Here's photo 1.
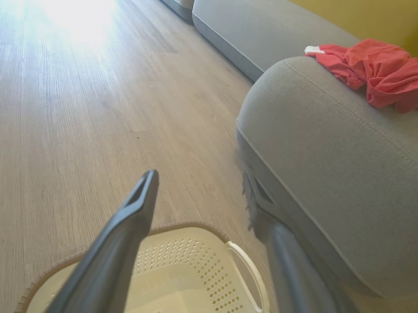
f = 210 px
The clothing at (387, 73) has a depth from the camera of 38 centimeters.
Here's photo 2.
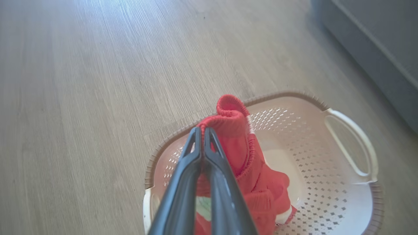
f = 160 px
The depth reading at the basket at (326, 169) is 27 centimeters.
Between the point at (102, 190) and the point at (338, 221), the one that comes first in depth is the point at (338, 221).
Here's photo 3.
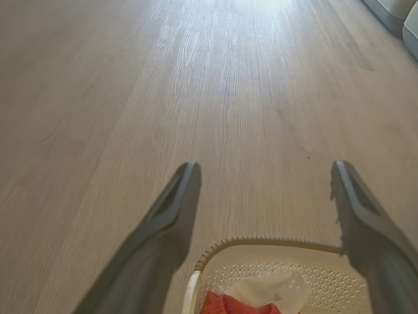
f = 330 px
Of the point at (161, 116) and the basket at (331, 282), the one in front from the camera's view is the basket at (331, 282).
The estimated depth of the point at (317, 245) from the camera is 47 centimeters.
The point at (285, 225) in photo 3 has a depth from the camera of 68 centimeters.
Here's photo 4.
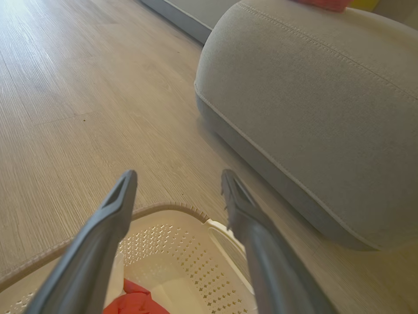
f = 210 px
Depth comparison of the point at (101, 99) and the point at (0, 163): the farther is the point at (101, 99).
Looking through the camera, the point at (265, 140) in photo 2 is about 36 centimeters away.
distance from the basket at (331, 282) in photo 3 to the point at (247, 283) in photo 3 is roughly 14 centimeters
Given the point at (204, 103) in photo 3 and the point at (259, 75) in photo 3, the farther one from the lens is the point at (259, 75) in photo 3.
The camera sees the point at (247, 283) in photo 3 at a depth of 49 centimeters.
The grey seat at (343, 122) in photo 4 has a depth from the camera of 37 centimeters.
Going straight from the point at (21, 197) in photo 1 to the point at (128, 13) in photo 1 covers 143 centimeters.
